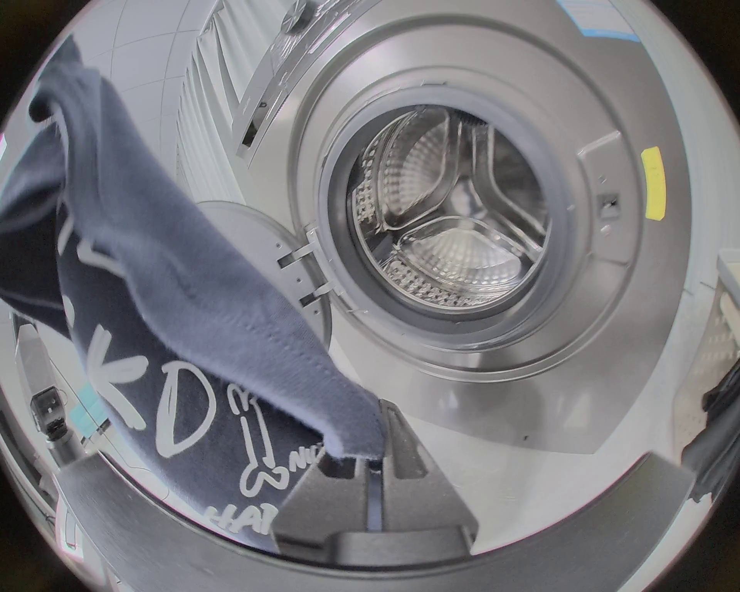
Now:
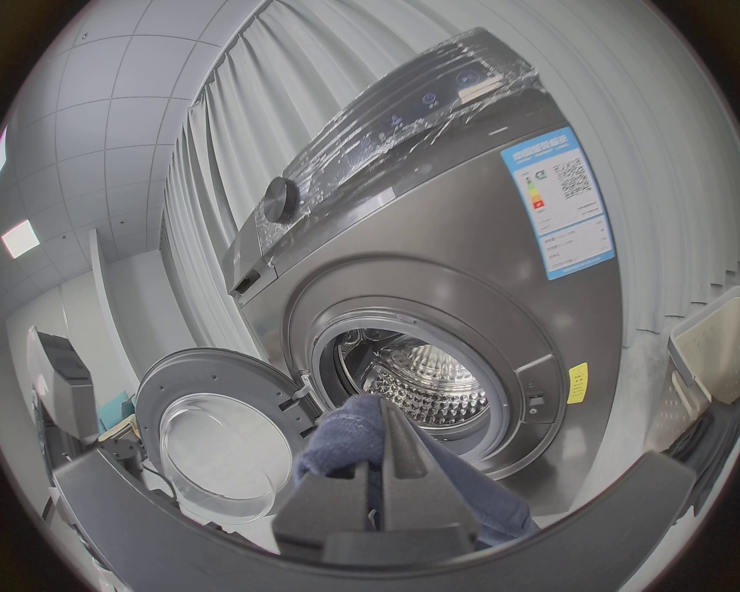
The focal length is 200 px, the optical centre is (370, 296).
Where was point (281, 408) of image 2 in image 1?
[280, 265]
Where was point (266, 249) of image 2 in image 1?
[279, 66]
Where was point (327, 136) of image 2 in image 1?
out of view
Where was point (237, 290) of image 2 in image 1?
[244, 144]
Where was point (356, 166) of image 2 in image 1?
out of view
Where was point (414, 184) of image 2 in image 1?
out of view
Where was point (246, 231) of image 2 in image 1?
[258, 72]
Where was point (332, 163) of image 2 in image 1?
out of view
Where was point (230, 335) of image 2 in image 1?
hidden
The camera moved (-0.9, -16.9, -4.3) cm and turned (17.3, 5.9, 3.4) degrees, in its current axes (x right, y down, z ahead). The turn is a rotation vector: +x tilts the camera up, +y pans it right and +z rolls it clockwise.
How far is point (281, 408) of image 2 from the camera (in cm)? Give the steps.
Match in image 1: (280, 265)
Lens distortion: too large to triangulate
Estimated depth: about 34.1 cm
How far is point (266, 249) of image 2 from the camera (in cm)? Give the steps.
Match in image 1: (279, 66)
Lens distortion: too large to triangulate
Estimated depth: about 27.0 cm
